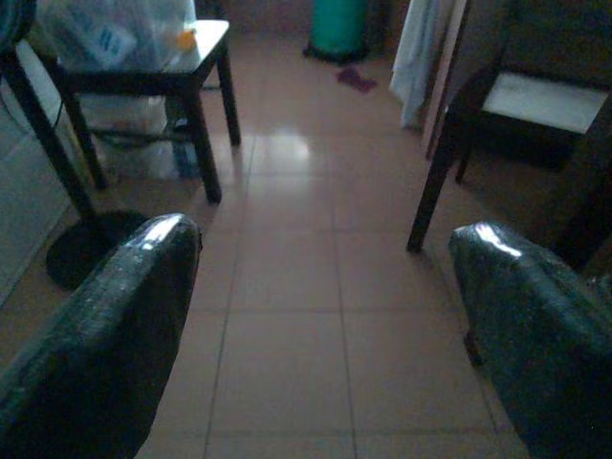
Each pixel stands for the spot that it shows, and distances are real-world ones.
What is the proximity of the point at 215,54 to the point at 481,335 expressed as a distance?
115.5 cm

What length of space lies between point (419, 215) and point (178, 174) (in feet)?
2.58

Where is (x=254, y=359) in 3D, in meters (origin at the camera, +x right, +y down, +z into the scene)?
(-0.117, 0.293, 0.847)

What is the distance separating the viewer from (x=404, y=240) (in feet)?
3.62

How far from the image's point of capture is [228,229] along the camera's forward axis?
1.13 m

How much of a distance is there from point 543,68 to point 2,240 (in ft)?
4.59

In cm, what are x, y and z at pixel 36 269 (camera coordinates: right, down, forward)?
(-71.5, 11.7, 101.7)

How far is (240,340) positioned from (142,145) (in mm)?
691

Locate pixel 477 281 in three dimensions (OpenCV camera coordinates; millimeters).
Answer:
(38, 13, 88)

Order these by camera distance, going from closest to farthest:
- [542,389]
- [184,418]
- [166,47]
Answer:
[542,389] → [184,418] → [166,47]

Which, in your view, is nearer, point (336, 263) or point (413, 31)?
point (336, 263)

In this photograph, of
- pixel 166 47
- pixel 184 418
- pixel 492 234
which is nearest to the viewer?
pixel 492 234

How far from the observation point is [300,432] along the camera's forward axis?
747 mm

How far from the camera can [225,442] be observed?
735 millimetres

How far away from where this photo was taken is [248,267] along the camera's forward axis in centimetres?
102.4

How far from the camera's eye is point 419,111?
1511 millimetres

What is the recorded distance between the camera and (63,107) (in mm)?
1131

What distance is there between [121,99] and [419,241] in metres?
0.90

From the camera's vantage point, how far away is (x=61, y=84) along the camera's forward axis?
0.96m

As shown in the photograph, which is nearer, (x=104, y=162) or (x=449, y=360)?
(x=449, y=360)

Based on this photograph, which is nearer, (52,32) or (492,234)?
(492,234)

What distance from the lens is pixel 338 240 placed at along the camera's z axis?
109.8cm

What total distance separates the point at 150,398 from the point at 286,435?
76.6 cm
